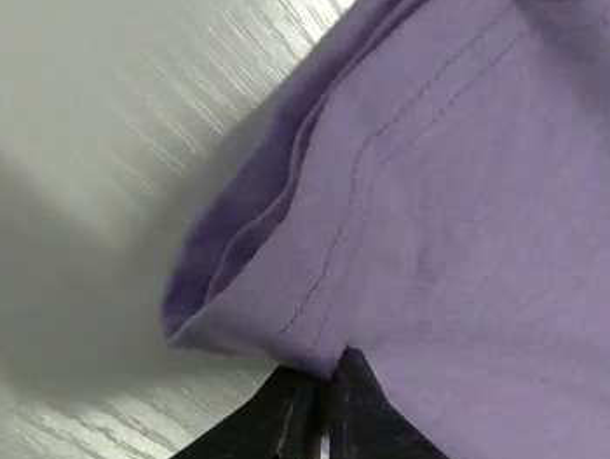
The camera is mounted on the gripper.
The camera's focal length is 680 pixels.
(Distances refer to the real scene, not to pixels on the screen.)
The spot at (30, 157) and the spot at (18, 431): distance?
around 0.054 m

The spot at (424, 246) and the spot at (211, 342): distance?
around 0.052 m

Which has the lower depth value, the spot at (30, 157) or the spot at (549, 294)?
the spot at (30, 157)

